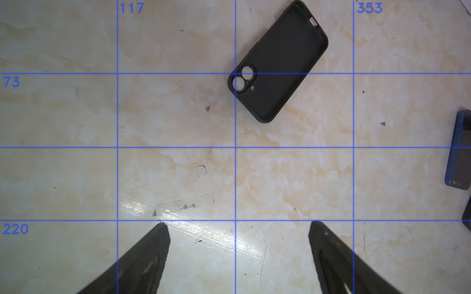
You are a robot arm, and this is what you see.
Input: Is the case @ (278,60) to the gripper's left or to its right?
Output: Should be right.
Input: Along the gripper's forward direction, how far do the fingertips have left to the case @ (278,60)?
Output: Around 17.4 cm to go.
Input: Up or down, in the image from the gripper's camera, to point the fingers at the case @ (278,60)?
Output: The gripper should go up.
